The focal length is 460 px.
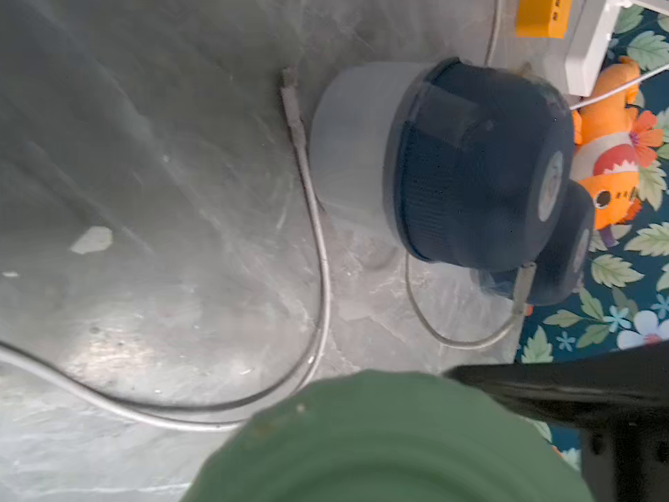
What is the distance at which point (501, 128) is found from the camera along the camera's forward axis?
17.3 cm

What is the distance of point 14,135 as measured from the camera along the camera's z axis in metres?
0.154

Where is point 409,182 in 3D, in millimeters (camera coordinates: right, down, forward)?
(34, -27, 202)

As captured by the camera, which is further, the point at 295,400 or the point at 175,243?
the point at 175,243

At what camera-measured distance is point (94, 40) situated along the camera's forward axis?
16.4cm

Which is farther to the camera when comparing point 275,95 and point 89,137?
point 275,95

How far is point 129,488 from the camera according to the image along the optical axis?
208 mm

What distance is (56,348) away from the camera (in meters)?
0.174

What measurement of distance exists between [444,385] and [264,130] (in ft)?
0.566

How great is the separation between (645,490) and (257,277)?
184 mm

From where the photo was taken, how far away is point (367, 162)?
0.215 meters

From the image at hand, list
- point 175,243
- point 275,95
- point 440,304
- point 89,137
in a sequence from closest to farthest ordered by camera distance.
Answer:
point 89,137
point 175,243
point 275,95
point 440,304

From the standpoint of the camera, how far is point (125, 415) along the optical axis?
19.9cm

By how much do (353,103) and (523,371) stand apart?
13.3 cm

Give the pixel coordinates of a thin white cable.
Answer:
(322, 254)

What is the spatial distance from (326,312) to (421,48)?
0.168 m

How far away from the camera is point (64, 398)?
0.180 metres

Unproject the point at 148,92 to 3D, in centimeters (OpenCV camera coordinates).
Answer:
(-6.4, -5.1, 18.0)
